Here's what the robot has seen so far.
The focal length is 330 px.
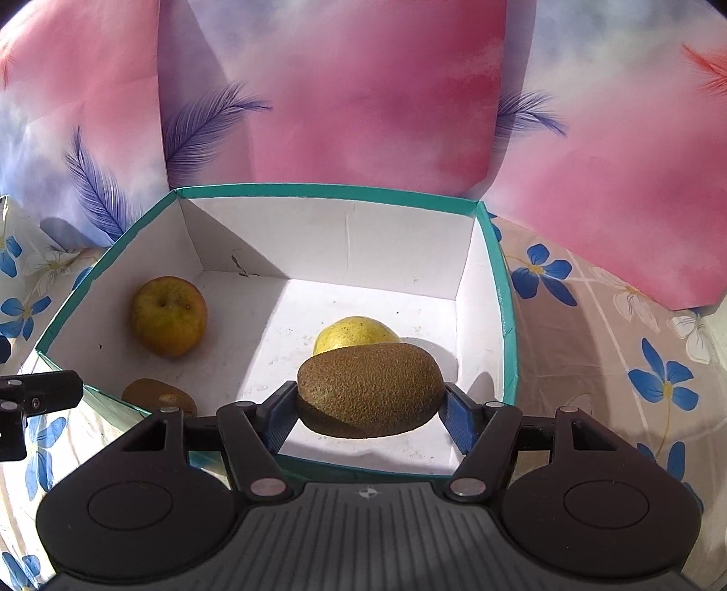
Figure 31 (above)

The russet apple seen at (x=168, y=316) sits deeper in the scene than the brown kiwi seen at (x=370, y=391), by 12 centimeters.
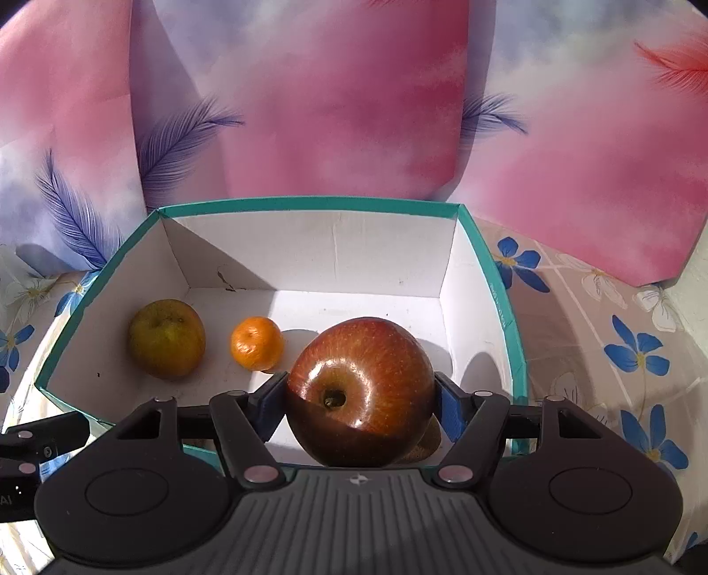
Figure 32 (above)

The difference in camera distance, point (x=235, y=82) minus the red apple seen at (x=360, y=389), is 19 centimeters.
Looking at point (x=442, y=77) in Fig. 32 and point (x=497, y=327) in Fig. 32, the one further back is point (x=442, y=77) in Fig. 32.
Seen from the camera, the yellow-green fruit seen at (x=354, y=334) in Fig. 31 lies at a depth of 22 centimeters.
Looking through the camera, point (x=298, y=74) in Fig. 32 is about 30 centimeters away.
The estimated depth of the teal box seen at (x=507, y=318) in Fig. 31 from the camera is 16 centimeters.
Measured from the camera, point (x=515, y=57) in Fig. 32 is 28 centimeters away.
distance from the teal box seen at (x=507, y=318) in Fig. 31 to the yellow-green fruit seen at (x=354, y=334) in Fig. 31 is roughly 10 centimeters
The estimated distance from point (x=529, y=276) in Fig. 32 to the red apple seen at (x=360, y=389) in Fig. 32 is 32 centimeters.
